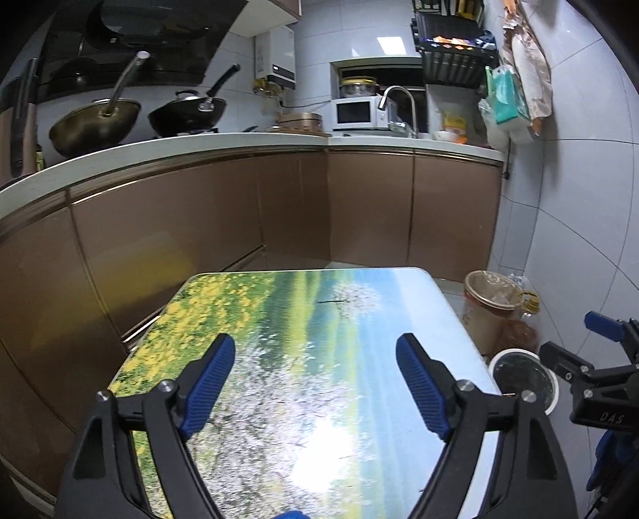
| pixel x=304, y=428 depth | 23.6 centimetres |
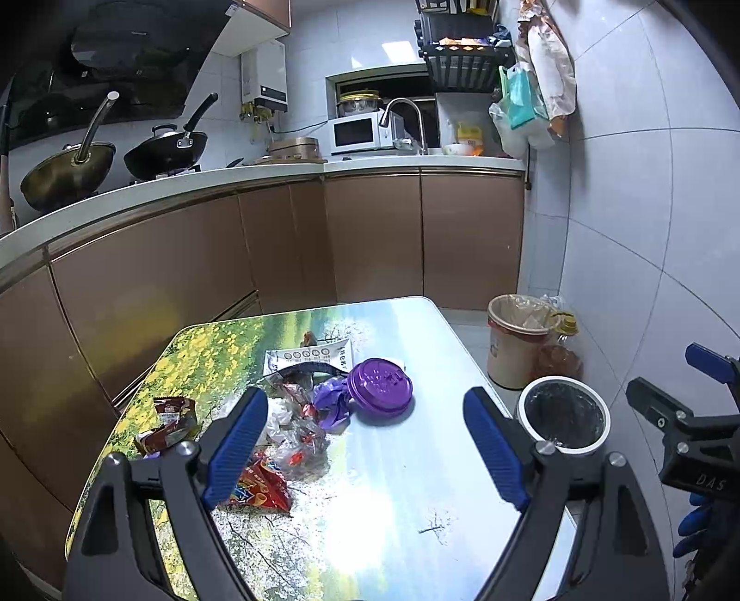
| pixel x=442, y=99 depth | 131.2 centimetres |
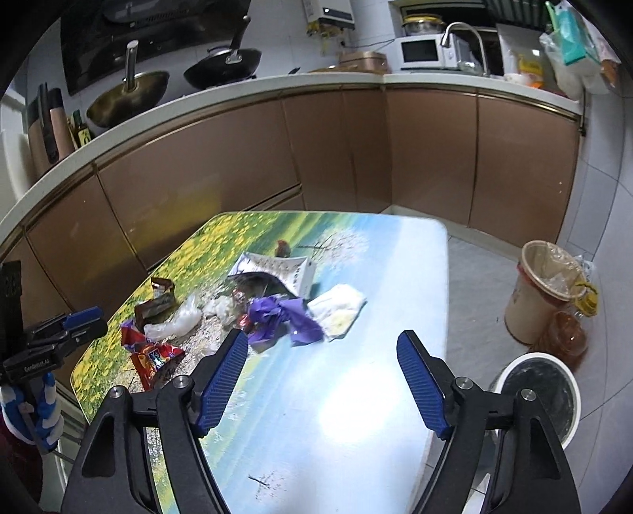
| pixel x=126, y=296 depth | 50.4 centimetres |
